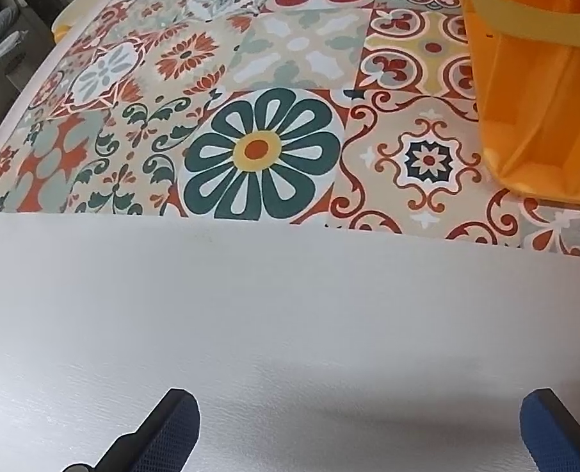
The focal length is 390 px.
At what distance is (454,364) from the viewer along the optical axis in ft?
0.467

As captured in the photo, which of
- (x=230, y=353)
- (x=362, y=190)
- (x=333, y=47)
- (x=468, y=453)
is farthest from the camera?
(x=333, y=47)

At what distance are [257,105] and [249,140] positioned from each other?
2.9 centimetres

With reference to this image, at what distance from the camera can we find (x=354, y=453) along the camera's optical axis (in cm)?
13.6

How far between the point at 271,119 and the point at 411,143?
0.267 ft

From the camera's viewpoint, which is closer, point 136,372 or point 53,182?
point 136,372

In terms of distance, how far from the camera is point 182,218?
0.207 metres

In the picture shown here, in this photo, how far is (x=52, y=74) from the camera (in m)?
0.350

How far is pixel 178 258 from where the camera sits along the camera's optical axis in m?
0.196

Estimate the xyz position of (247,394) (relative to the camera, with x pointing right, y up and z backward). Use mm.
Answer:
(-20, -66, -158)

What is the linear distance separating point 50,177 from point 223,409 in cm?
22.3

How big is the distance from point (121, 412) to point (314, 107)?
192 millimetres

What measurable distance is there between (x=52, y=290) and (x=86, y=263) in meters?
0.032

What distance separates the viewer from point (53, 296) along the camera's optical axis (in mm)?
209

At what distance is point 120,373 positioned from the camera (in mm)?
176

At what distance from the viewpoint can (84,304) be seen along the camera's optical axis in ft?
0.656

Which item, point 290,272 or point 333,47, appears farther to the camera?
point 333,47

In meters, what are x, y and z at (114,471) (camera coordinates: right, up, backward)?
(-0.041, -0.049, -0.069)

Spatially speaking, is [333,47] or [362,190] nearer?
[362,190]

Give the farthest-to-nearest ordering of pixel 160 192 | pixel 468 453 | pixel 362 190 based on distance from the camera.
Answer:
pixel 160 192
pixel 362 190
pixel 468 453

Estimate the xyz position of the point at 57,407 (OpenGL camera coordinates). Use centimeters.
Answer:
(-13.5, -8.8, -17.7)

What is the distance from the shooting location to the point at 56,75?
0.344 meters

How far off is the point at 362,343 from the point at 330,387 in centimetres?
2.2
